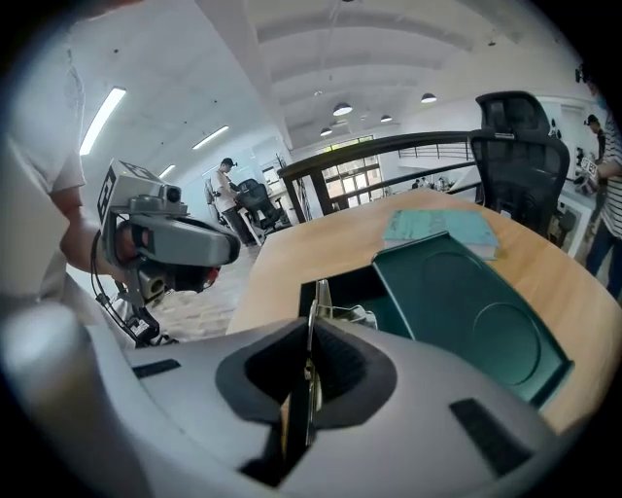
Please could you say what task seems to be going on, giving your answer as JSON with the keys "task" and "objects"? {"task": "handling a thin metallic item, possibly a pair of glasses, at an open case", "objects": ["thin metallic item", "dark green case"]}
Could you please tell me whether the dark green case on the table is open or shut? The dark green case is open.
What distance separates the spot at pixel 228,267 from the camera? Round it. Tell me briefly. Looks like 2.39m.
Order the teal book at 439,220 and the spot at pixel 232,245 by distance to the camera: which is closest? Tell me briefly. The spot at pixel 232,245.
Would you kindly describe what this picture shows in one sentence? A fisheye view from a gripper shows its jaws around a thin metallic object at a wooden table with a dark green case and a teal book, while a second gripper device is held at the left and people and office chairs appear in a bright, white-walled room behind.
